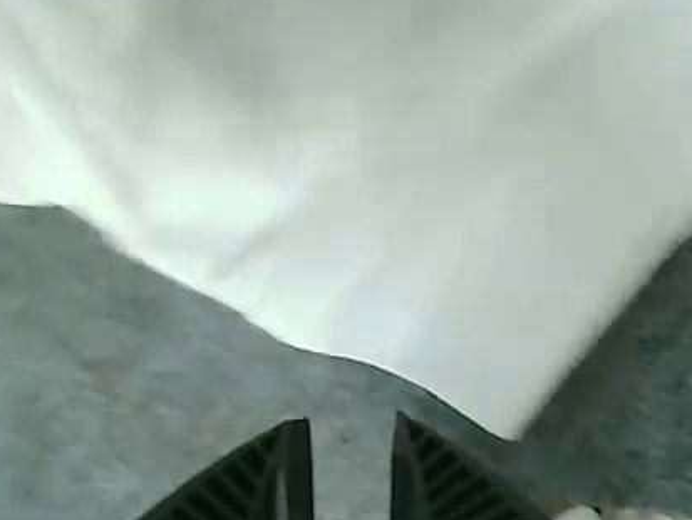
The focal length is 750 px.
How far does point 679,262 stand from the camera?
18.7cm

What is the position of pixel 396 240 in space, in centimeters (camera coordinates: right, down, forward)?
(1.2, -0.5, 18.3)

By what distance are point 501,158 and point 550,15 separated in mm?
32

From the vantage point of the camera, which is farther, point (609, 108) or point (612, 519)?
point (612, 519)

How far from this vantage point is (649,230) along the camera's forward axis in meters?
0.184

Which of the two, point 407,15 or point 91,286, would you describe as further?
point 91,286

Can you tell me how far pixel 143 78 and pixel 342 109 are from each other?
44mm

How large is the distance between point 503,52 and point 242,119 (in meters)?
0.060

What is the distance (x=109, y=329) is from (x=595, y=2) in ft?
0.448

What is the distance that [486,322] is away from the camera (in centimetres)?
18.8

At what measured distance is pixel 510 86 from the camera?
17.1 centimetres

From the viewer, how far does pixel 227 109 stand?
6.85 inches

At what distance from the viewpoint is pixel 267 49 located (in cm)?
16.9

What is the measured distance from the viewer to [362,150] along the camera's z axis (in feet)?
0.580

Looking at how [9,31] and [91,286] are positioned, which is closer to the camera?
[9,31]

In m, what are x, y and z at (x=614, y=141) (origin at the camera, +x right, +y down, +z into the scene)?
(0.062, -0.027, 0.176)

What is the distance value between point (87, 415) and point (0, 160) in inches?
2.72

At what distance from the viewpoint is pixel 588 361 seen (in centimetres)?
19.5

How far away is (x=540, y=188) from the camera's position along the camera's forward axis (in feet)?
0.590

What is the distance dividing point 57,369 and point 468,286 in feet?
0.352

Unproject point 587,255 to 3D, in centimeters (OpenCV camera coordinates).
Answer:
(5.9, -0.1, 18.5)
